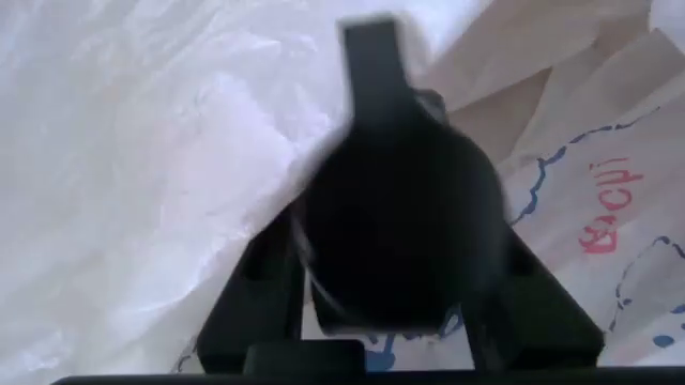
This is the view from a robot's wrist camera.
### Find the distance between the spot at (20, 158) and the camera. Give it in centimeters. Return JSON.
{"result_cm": 21.2}

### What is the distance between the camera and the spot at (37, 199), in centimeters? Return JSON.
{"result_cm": 20.5}

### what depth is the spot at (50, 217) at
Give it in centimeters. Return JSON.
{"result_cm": 20.1}

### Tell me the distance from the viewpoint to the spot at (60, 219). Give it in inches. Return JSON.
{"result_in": 7.9}

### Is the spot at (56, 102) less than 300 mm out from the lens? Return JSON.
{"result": true}

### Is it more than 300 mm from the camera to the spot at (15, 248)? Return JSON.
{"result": false}

